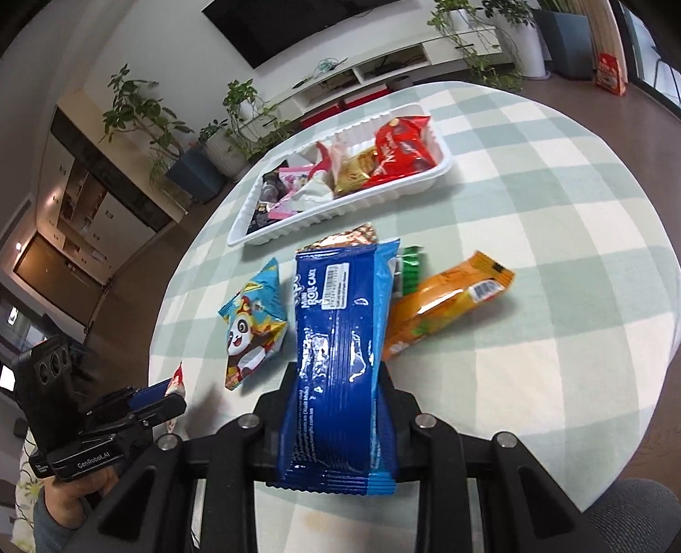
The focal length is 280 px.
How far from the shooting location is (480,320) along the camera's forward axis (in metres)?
0.15

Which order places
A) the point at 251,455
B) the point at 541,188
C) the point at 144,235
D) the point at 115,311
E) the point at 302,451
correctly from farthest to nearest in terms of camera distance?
1. the point at 144,235
2. the point at 115,311
3. the point at 541,188
4. the point at 302,451
5. the point at 251,455

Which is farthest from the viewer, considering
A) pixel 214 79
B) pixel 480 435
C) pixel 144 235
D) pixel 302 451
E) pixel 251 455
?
pixel 144 235

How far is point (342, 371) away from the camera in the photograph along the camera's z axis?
96 millimetres

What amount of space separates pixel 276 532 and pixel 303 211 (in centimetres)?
29.1

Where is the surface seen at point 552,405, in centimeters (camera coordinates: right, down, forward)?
(11.5, 6.6, 10.2)

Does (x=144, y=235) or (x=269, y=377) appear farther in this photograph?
(x=144, y=235)

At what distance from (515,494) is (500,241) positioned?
0.18m

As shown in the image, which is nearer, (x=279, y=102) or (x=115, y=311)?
(x=279, y=102)

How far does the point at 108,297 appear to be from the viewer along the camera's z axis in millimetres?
3261

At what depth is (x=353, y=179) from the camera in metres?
0.28

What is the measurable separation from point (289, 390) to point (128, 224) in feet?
12.73

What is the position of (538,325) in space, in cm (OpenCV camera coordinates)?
(11.9, 2.7, 13.2)

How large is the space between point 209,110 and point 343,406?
258.1 cm

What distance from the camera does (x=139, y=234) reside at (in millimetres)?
2878

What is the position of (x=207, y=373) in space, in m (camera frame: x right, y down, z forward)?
(-0.139, 0.100, 0.250)

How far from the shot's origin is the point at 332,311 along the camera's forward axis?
0.11 m

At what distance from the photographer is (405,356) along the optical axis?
16.6 cm

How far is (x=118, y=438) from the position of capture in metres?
0.14

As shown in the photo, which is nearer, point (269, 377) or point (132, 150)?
point (269, 377)

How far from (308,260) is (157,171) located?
3.01 metres

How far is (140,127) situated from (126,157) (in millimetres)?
526

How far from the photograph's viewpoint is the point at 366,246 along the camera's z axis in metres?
0.12
